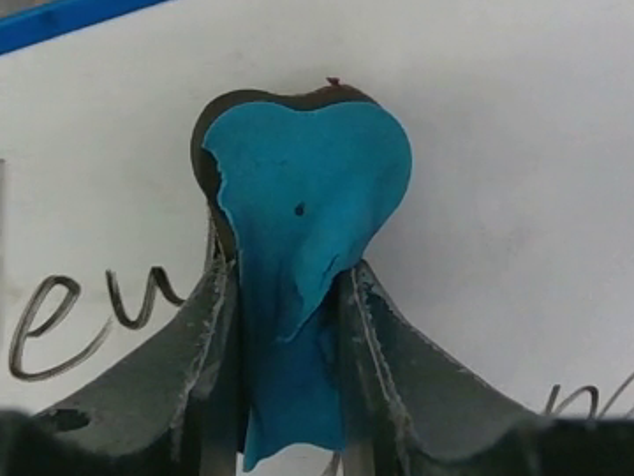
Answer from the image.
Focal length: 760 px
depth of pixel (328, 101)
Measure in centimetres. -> Somewhere near 13.5 cm.
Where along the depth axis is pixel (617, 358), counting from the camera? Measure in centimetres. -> Close to 19.1 cm.
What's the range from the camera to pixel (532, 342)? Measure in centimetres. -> It's roughly 18.0 cm from the lens.
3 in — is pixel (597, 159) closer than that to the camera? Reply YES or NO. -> NO
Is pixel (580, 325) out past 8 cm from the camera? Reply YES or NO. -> YES
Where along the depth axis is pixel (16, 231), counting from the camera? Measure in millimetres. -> 140 mm.
